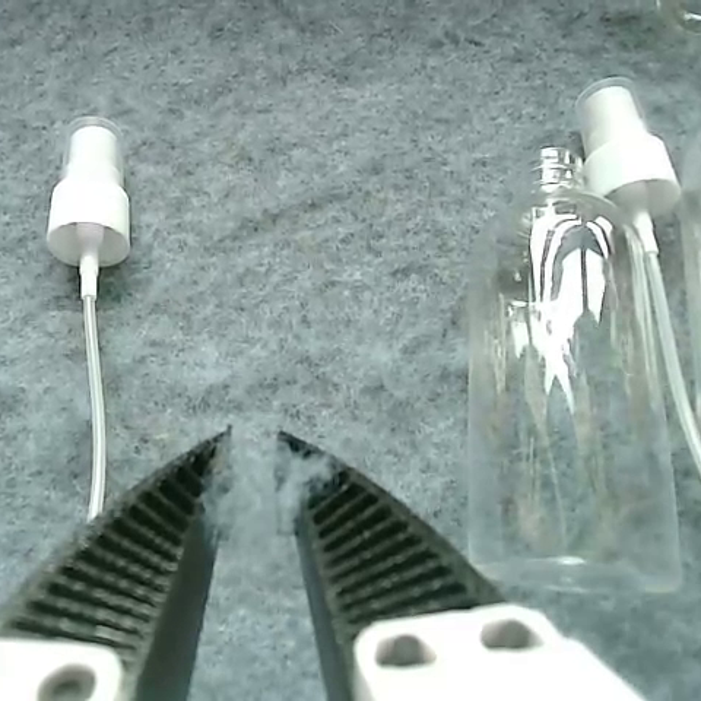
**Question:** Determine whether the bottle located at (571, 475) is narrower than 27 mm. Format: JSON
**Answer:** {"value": false}

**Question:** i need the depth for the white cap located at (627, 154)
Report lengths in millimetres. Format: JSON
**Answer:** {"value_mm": 189}

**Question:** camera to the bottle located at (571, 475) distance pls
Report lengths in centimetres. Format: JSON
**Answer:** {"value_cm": 16.5}

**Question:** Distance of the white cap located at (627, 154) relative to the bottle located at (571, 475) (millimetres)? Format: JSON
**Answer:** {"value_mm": 95}

